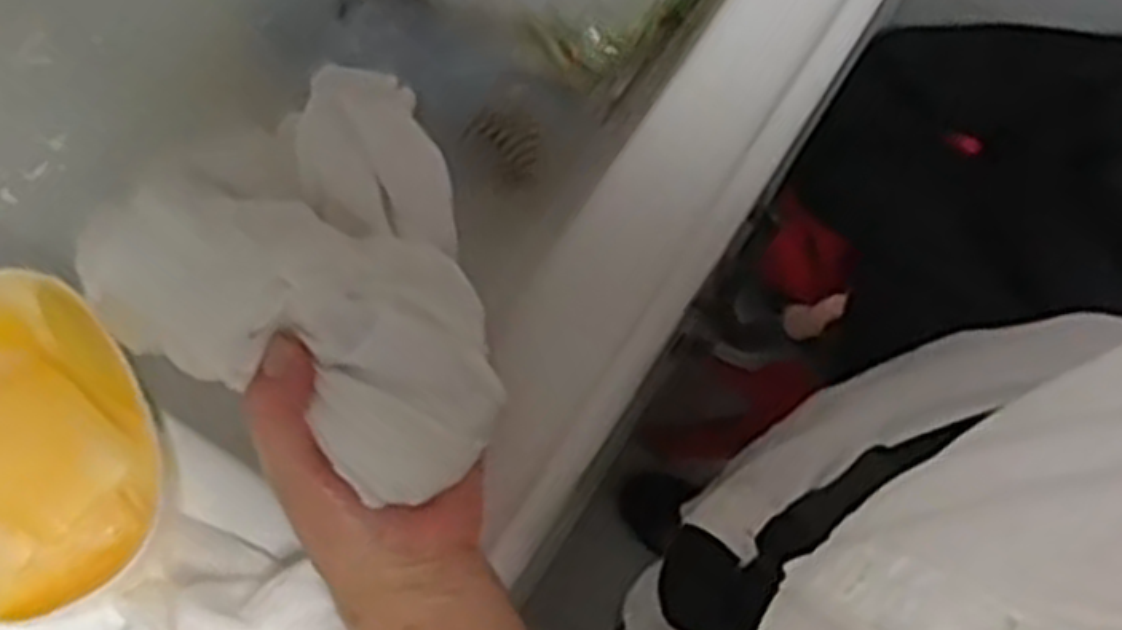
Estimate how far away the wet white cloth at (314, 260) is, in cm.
42.5
